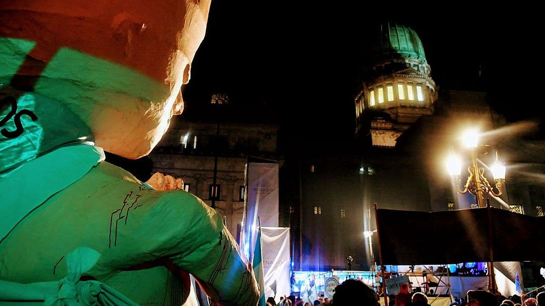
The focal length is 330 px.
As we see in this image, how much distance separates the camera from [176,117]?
31.4 metres

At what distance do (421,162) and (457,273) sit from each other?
14.5m

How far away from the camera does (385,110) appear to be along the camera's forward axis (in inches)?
1741

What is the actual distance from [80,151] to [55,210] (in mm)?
291

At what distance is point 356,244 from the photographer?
102 ft

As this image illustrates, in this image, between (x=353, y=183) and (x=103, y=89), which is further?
(x=353, y=183)

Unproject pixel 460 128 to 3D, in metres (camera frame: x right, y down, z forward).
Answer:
(20.58, -2.73, 36.34)

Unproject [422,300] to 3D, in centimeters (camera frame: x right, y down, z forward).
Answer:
(233, 228, 514)

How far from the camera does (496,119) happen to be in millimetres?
37469

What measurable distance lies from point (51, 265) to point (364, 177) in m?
33.9

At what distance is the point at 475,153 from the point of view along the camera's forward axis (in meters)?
9.15

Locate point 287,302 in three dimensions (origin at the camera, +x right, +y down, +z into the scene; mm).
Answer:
(445, 4460, 9938)

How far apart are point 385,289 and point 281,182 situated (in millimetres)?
29063

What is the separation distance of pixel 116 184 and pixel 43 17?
85 centimetres

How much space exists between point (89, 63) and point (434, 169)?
36.3m

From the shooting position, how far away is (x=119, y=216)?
1235 mm

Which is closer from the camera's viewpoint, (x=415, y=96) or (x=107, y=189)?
(x=107, y=189)

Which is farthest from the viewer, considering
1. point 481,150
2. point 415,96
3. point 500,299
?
point 415,96

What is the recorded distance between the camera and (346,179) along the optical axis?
33688 millimetres

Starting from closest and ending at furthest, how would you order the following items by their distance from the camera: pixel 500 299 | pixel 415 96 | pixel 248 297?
pixel 248 297 < pixel 500 299 < pixel 415 96

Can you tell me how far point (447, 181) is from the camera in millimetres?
32500

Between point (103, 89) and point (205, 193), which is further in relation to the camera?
point (205, 193)

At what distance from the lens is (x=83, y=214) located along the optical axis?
1.26 m
